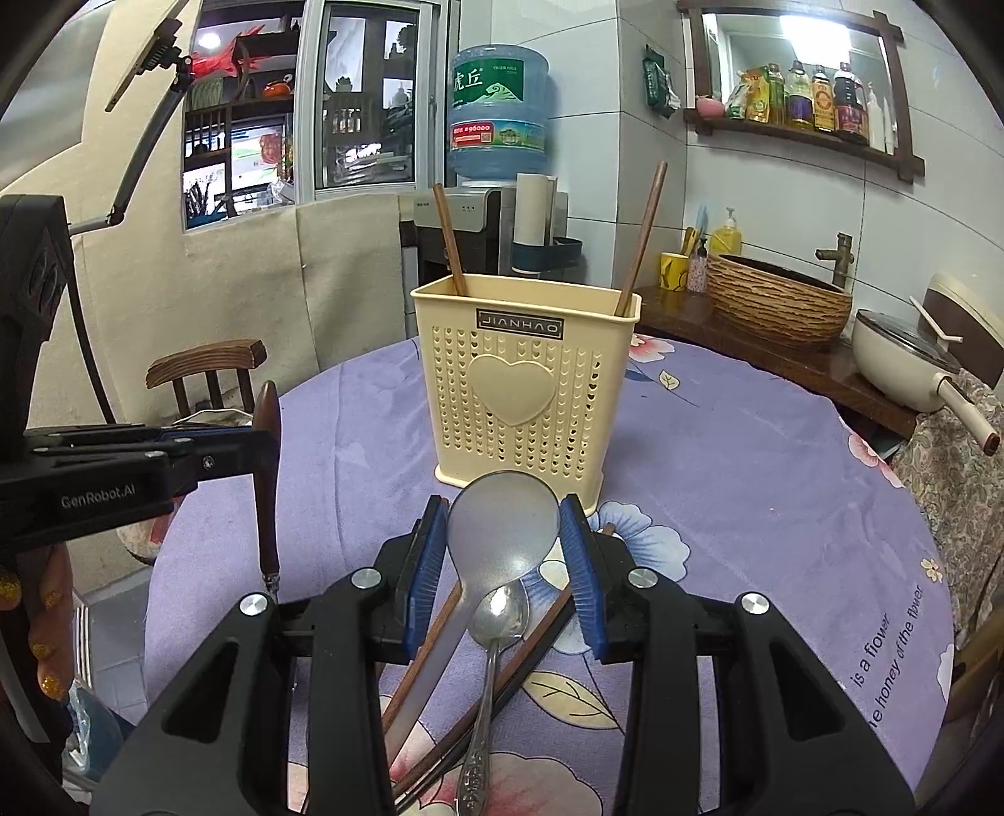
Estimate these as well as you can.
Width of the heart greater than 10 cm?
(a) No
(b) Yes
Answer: a
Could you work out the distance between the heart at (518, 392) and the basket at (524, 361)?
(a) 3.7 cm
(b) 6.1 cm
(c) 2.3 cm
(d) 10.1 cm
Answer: c
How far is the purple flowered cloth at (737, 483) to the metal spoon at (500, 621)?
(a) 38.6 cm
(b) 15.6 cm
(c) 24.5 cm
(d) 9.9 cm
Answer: c
